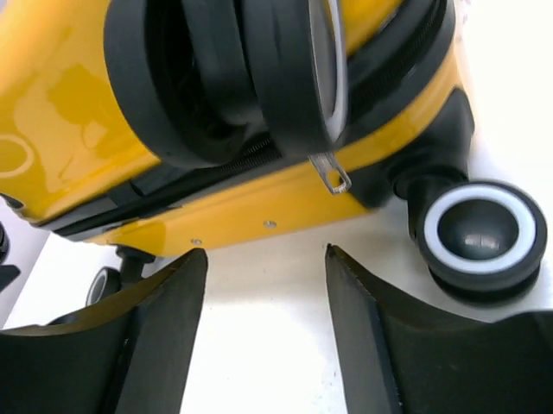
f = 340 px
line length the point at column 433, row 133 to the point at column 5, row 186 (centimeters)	31
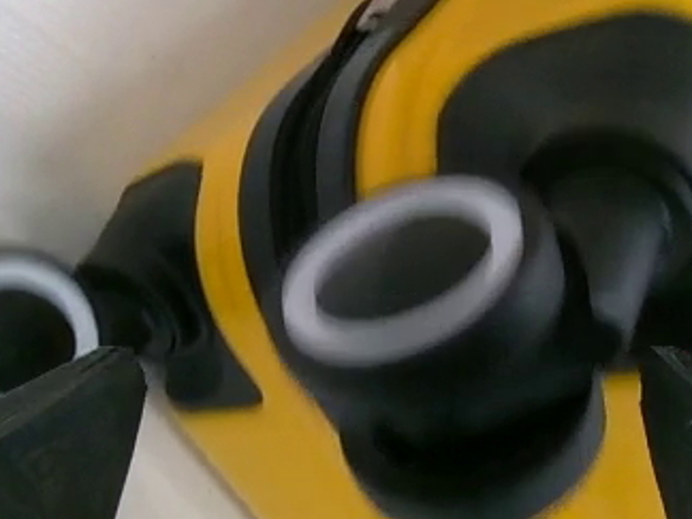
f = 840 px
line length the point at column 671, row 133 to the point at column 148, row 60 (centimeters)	25
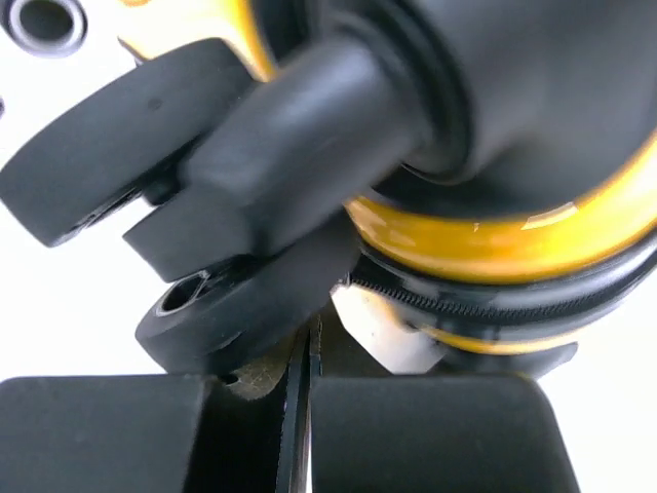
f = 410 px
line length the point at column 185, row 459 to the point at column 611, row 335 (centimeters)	24
